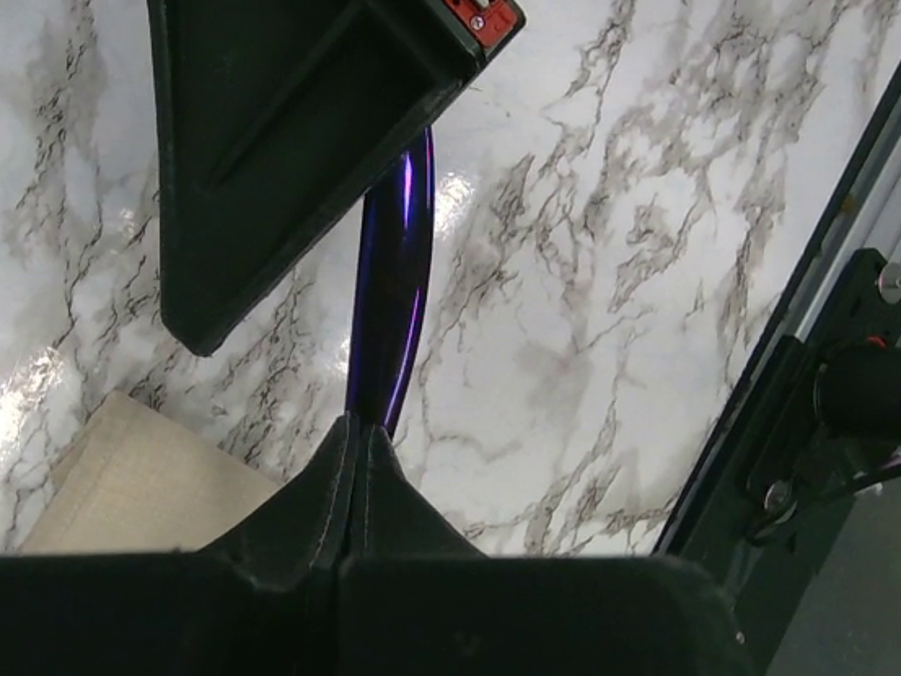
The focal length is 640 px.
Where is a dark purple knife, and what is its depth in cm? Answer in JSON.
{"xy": [399, 201], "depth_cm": 13.6}
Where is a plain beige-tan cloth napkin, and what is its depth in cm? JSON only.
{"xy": [144, 486], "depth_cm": 24.6}
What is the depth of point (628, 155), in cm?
36.4
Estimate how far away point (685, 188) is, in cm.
38.3
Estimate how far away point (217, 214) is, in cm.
13.6
